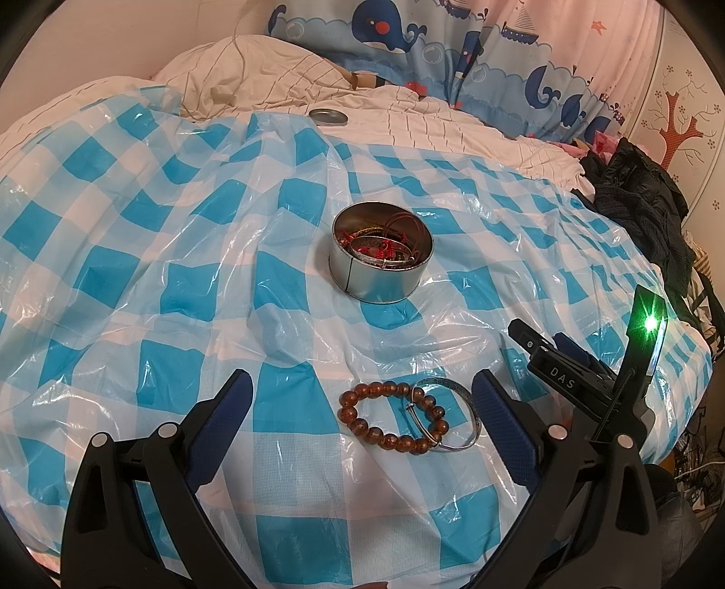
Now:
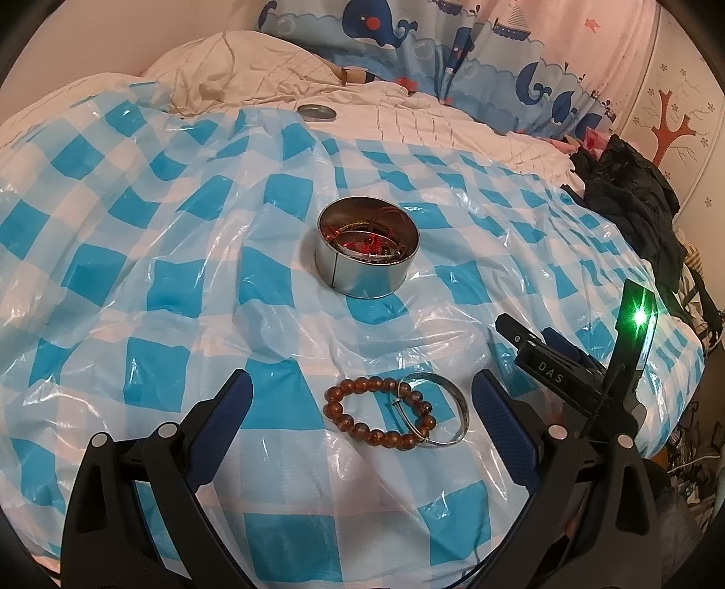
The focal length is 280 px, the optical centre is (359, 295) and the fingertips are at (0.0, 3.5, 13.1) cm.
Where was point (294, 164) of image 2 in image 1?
[307, 169]
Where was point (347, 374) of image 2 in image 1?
[361, 379]
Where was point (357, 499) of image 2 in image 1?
[369, 502]
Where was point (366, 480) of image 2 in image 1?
[378, 483]
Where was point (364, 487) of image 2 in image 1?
[376, 490]
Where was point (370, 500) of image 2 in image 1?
[382, 503]
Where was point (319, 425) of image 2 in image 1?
[334, 429]
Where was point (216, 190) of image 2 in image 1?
[230, 194]
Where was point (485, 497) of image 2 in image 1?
[495, 501]
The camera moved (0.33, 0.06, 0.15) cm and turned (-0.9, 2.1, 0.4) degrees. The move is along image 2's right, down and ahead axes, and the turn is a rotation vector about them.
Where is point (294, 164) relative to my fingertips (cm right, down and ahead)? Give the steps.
Same point in image 1: (307, 169)
Lens distortion: too large to triangulate
Estimated depth ≈ 30.4 cm
Right of the camera ≈ -7.9 cm
Down from the camera ≈ -15.7 cm
From the fingertips = (right, down, depth) − fingertips = (-7.9, -15.7, 30.4) − (0.0, 3.5, 13.1) = (-7.9, -19.2, 17.3) cm
If I closed now, would that point be between the fingertips? no
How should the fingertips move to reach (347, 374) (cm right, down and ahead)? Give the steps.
Same point in image 1: (361, 379)
Lens distortion: small
Corrected for the turn = (361, 379) rotated by (0.9, -2.1, -0.4) degrees = (351, 374)
Parallax in x = 351 − 347 = 4 px, too small to triangulate
Estimated depth ≈ 20.6 cm
Right of the camera ≈ -0.9 cm
Down from the camera ≈ 6.0 cm
From the fingertips = (right, down, depth) − fingertips = (-0.9, 6.0, 20.6) − (0.0, 3.5, 13.1) = (-0.9, 2.5, 7.5) cm
If I closed now, would that point be between the fingertips? no
